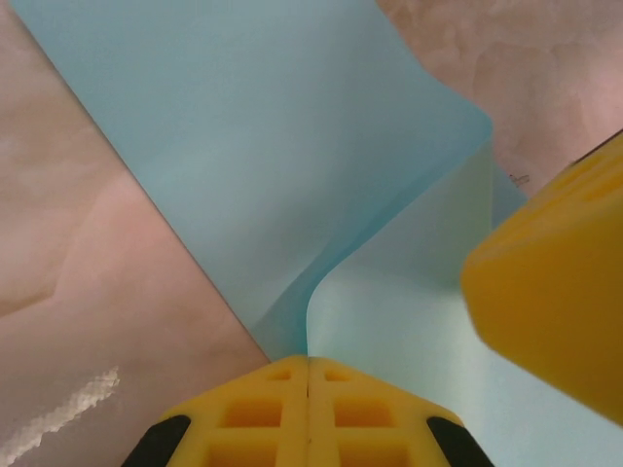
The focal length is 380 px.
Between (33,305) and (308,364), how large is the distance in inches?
2.39

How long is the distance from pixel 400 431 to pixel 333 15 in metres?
0.118

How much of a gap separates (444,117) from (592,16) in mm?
101

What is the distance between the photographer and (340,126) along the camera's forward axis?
0.370 feet

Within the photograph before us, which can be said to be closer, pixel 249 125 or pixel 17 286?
pixel 17 286

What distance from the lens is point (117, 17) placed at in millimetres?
99

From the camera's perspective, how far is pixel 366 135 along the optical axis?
0.115m

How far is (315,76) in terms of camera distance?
4.49 inches

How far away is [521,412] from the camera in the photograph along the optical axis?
0.113 m

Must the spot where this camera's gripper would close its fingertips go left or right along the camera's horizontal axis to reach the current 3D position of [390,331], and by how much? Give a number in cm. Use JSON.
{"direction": "right", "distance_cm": 2.3}

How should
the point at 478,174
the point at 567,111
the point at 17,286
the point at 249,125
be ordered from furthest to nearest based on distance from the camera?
the point at 567,111, the point at 478,174, the point at 249,125, the point at 17,286

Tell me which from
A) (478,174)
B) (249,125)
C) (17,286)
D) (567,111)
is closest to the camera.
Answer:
(17,286)

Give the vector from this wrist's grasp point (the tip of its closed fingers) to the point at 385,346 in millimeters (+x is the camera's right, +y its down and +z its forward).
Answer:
(21, -5, 10)

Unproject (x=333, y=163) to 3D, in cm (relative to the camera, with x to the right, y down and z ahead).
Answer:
(0.8, -2.1, 11.0)

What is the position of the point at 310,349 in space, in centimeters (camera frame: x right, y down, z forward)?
(0.1, 2.8, 9.7)

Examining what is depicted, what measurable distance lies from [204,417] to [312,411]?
1.8cm

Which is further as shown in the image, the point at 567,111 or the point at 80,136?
the point at 567,111

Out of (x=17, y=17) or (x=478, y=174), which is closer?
(x=17, y=17)

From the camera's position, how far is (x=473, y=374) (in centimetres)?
11.0

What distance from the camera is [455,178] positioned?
0.122 m

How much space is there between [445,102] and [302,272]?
7.7 cm

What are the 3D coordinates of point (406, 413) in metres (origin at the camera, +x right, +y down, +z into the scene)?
(0.017, 0.030, 0.065)

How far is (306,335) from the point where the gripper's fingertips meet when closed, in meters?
0.010

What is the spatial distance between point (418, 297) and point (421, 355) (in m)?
0.016

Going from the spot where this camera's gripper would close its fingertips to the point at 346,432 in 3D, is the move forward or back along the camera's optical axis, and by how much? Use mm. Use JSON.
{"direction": "back", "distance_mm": 34}

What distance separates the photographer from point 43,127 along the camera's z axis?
0.088m

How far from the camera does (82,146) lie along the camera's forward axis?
0.090 meters
